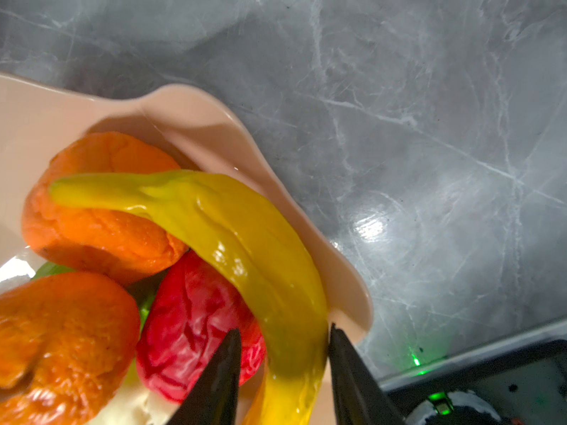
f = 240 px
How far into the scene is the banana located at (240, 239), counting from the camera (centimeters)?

The depth is 7.6 cm.

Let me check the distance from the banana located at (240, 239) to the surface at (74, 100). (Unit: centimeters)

Somewhere around 9.4 cm.

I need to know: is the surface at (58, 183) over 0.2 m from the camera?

no

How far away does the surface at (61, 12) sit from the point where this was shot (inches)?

Estimated at 5.5 in.

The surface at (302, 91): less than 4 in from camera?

no

